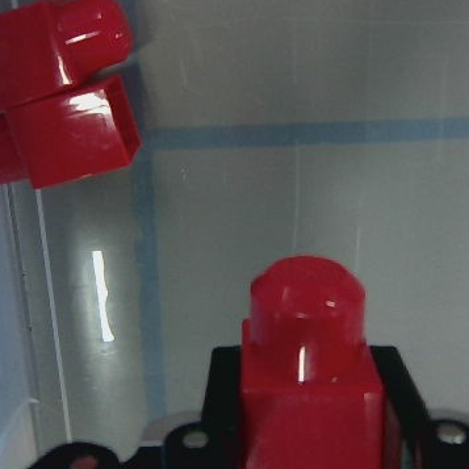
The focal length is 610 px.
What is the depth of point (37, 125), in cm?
21.6
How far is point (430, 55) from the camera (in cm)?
25.9
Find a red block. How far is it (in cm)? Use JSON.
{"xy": [313, 396], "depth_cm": 13.1}
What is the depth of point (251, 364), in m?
0.139
